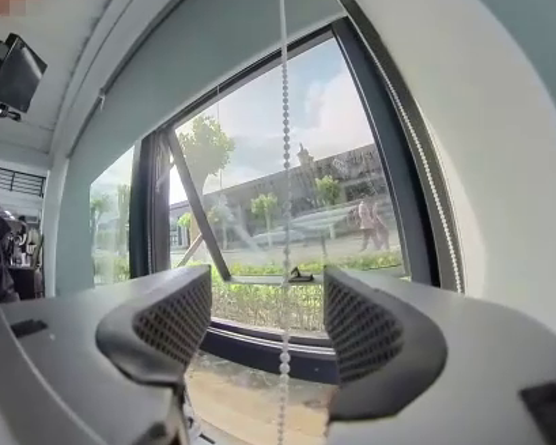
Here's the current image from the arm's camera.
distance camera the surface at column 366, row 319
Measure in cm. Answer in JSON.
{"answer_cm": 8.1}
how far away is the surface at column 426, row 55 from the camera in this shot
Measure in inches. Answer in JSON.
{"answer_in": 5.5}
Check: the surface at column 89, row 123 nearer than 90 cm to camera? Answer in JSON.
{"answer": false}
